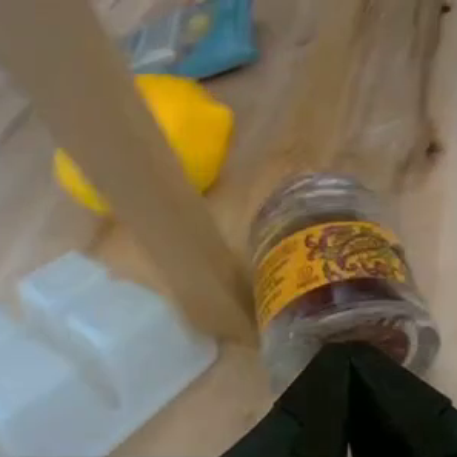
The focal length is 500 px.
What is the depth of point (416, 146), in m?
0.180
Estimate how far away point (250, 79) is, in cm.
24.2
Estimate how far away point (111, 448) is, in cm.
13.1
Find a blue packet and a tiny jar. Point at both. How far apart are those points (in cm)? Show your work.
Blue packet: pixel (194, 43), depth ~ 24.9 cm
Tiny jar: pixel (337, 294), depth ~ 10.3 cm
Offset across the image ~ 13.5 cm
Depth offset = 24.9 - 10.3 = 14.6 cm
Straight-line distance = sqrt(offset across the image**2 + depth offset**2) = sqrt(13.5**2 + 14.6**2) = 19.9 cm
